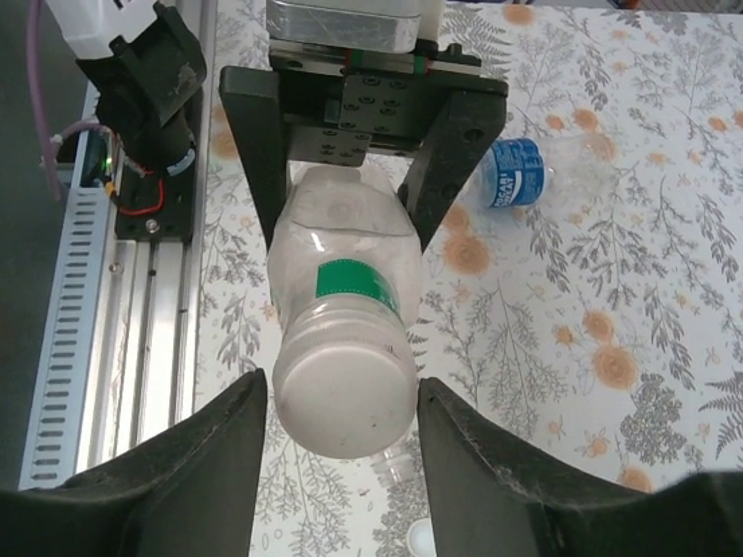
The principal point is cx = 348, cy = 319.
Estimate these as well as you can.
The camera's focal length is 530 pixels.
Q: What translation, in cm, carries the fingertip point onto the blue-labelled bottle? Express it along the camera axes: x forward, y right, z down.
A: [34.1, 15.3, -15.5]
